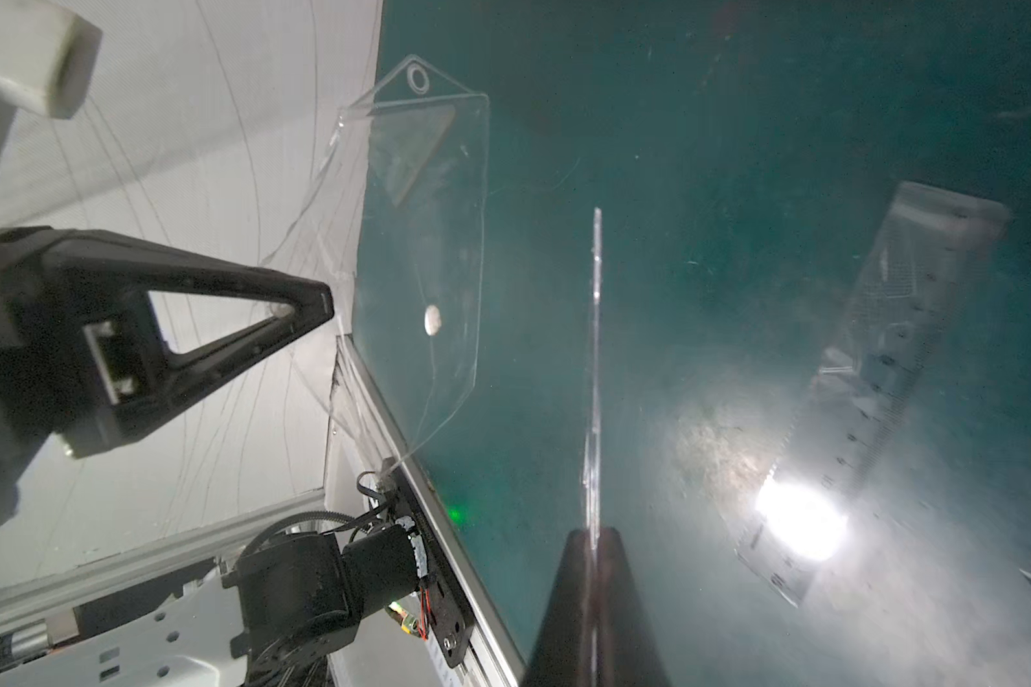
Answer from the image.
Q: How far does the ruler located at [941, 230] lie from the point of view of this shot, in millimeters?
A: 144
